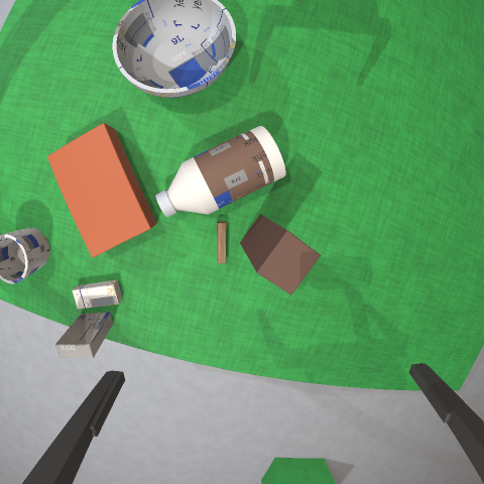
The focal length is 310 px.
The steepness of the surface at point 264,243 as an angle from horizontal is 90°.
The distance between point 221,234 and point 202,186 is 8.2cm.
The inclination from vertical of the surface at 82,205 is 90°.
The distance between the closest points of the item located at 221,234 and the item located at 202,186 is 1.9cm.
